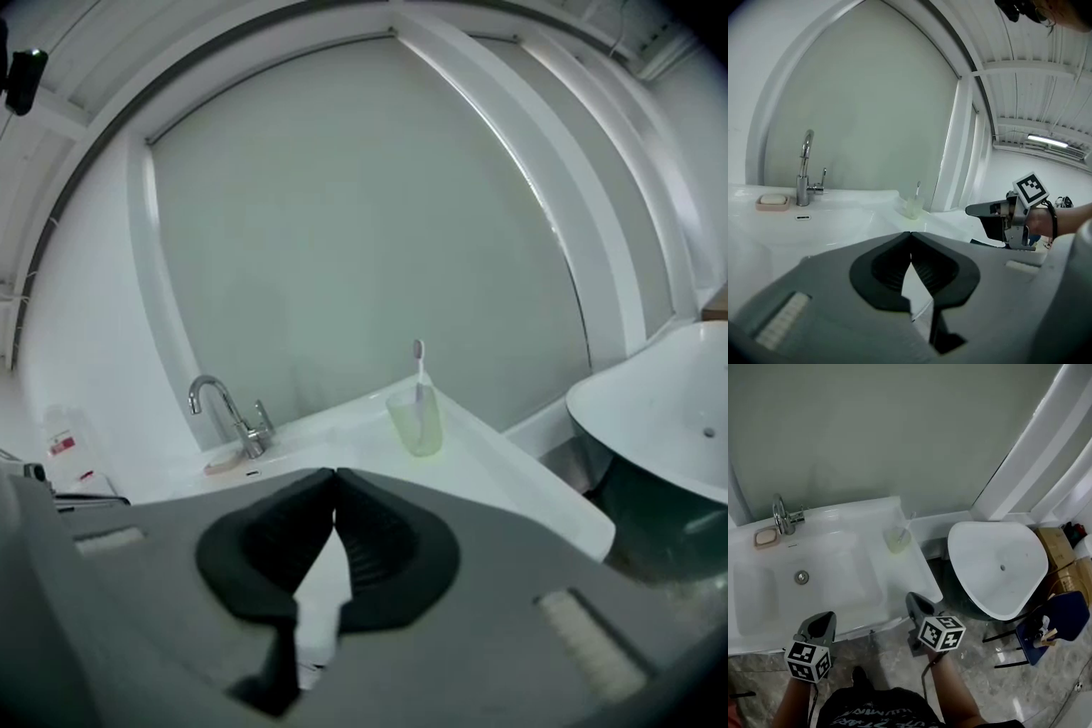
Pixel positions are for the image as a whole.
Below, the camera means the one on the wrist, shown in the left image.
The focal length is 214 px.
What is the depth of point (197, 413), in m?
0.41
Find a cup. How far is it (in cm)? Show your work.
Pixel: (418, 424)
Opposite edges: (397, 429), (439, 415)
Size in the image = √((439 − 397)² + (429 − 415)²) = 44 px
Real size ≈ 6.9 cm
Depth = focal length × real size / size in the image = 214 × 6.9 / 44 = 33.6 cm
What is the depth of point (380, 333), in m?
0.67
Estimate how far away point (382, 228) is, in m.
0.63
